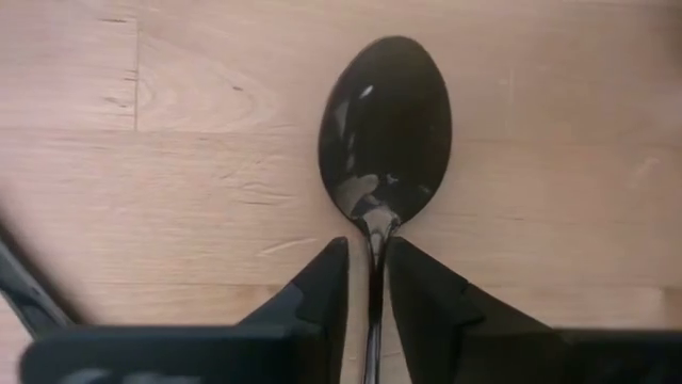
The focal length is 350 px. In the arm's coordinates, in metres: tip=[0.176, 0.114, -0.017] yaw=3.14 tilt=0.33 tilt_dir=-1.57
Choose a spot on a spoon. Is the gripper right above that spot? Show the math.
Spoon: at (387, 129)
Where the gripper would land: (373, 249)
Error right in the image ≈ 0.003 m
Error up in the image ≈ 0.036 m
Image right, in the arm's axes = (cos(yaw), sin(yaw)) = (cos(3.14), sin(3.14)) = (-1.000, 0.002)
Image up, in the arm's axes = (-sin(yaw), cos(yaw)) = (-0.002, -1.000)
Move = error right · image right + error up · image up = 0.003 · (-1.000, 0.002) + 0.036 · (-0.002, -1.000) = (-0.003, -0.036) m
Goal = tip + move = (0.176, 0.114) + (-0.003, -0.036) = (0.173, 0.078) m
Distance to move = √((-0.003)² + (-0.036)²) = 0.036 m
Lined up (within 0.02 m)? 0.036 ≥ 0.02, so no
